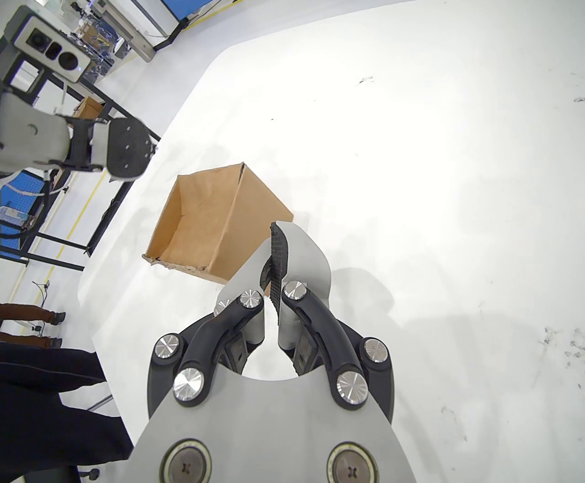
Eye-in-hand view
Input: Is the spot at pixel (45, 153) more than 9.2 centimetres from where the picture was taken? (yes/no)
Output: Yes.
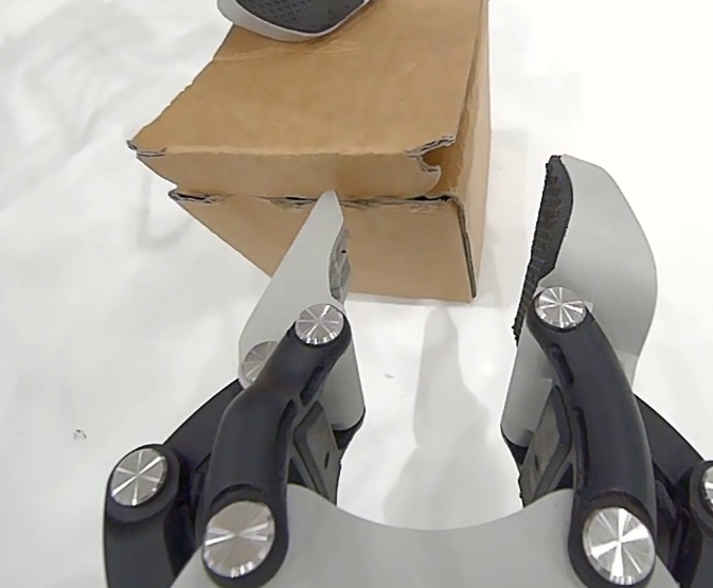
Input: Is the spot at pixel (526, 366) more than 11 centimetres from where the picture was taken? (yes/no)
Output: No.
